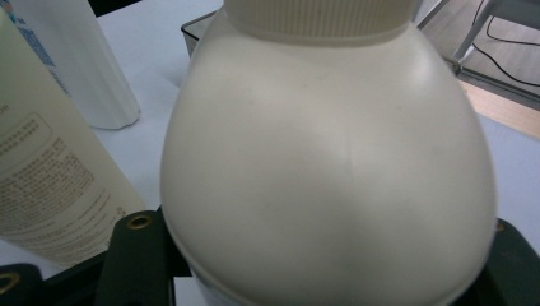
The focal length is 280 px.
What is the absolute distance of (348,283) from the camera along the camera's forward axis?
0.186 ft

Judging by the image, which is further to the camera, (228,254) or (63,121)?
(63,121)

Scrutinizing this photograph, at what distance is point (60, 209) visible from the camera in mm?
156

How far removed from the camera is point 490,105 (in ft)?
1.232

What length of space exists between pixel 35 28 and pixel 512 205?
17.73 inches

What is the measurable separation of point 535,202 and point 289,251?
0.327 meters

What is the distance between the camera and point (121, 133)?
314 millimetres

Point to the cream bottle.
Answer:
(329, 160)

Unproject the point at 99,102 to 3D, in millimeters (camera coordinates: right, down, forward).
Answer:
(-175, -52, 284)

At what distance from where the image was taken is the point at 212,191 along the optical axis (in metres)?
0.062

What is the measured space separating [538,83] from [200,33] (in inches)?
70.55

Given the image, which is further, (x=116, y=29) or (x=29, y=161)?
(x=116, y=29)

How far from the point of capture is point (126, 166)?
0.938 ft

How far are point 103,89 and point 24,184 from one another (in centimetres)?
16.9

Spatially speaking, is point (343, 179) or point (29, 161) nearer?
point (343, 179)

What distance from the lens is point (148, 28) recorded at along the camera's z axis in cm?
45.1

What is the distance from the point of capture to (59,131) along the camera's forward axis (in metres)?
0.141

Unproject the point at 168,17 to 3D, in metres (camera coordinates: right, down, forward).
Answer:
(-0.174, -0.233, 0.474)
